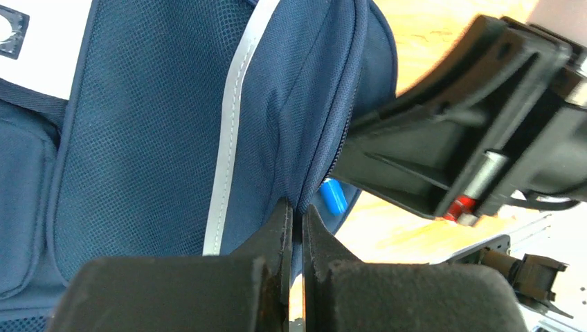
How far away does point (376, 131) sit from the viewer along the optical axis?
162 mm

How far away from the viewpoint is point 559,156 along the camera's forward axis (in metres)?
0.141

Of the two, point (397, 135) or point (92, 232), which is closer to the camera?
point (397, 135)

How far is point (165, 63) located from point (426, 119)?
16.0cm

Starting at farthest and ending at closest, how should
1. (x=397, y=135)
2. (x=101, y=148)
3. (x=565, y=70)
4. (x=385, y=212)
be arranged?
(x=385, y=212) > (x=101, y=148) > (x=397, y=135) > (x=565, y=70)

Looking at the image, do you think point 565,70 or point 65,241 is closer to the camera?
point 565,70

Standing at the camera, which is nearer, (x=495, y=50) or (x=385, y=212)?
(x=495, y=50)

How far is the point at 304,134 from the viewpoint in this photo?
129 millimetres

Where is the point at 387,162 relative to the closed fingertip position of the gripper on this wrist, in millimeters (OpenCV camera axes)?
(51, -22, 20)

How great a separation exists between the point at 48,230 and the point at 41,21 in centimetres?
12.9

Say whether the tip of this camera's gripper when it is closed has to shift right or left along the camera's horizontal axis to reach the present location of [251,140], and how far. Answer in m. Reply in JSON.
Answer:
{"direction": "left", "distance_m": 0.024}

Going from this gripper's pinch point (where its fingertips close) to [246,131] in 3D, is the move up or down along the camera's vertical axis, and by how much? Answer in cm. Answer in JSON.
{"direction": "up", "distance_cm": 3.8}

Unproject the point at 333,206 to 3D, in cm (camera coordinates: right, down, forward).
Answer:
(2.4, 2.6, 21.0)

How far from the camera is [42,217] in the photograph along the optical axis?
186 mm

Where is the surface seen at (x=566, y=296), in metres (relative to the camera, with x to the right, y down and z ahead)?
(0.400, 0.190, 0.441)

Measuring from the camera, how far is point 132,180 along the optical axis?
195mm

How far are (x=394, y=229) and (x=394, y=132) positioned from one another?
1.097ft

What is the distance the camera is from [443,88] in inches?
6.14

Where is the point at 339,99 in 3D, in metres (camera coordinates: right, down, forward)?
(0.016, -0.028, 0.120)

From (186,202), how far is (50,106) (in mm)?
103

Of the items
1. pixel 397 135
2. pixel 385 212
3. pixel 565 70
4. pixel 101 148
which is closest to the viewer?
pixel 565 70

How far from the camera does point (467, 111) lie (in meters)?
0.136

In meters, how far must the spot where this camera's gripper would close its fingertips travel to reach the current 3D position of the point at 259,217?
0.025

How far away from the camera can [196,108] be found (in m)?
0.200

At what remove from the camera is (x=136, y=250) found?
20.8 cm

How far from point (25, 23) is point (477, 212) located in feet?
0.931

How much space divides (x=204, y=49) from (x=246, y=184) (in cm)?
9.3
